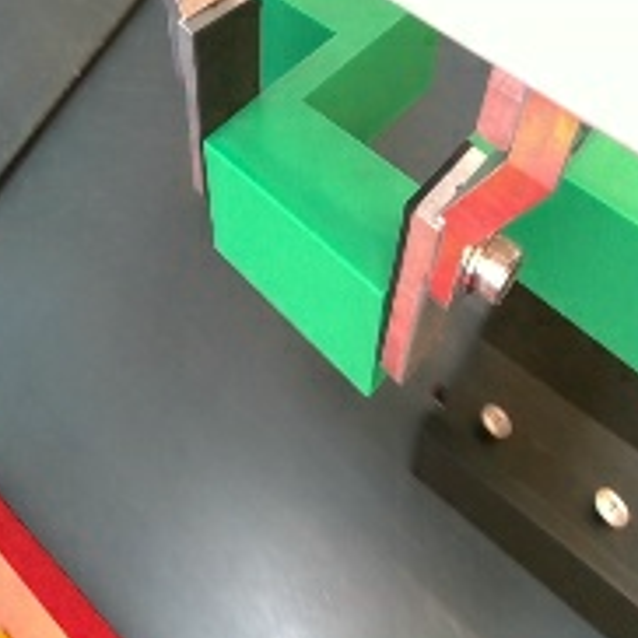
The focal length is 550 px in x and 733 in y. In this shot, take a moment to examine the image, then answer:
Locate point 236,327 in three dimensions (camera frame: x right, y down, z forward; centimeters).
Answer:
(-4.3, 0.4, 28.1)

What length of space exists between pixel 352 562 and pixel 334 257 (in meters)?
0.14

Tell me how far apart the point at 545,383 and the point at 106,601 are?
21.1cm

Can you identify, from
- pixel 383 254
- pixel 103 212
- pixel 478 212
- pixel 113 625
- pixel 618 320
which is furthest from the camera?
pixel 103 212

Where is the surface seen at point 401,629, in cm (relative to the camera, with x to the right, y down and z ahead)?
(3.4, 9.7, 22.8)

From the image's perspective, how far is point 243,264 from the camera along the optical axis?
0.17m

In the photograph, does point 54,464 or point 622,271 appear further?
point 54,464

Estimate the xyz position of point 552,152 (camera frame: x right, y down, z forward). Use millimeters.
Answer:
(40, -21, 99)

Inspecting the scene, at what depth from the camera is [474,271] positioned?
0.11 metres

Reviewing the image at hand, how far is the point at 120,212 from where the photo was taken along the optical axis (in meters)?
0.31

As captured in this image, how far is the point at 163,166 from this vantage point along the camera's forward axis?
321 mm

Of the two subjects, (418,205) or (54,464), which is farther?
(54,464)

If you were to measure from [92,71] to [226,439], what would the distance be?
0.705 feet

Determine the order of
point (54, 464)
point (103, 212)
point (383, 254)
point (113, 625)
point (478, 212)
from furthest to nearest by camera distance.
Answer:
point (103, 212)
point (54, 464)
point (113, 625)
point (383, 254)
point (478, 212)

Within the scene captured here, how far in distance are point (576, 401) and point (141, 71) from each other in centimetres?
28.7

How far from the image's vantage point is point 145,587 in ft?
0.79

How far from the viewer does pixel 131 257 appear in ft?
0.99

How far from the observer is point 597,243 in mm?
154

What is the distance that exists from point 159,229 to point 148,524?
4.89 inches

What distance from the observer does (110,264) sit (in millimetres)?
301

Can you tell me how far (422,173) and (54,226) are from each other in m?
0.21

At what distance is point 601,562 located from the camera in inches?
7.32

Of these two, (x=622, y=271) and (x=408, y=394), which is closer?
(x=622, y=271)
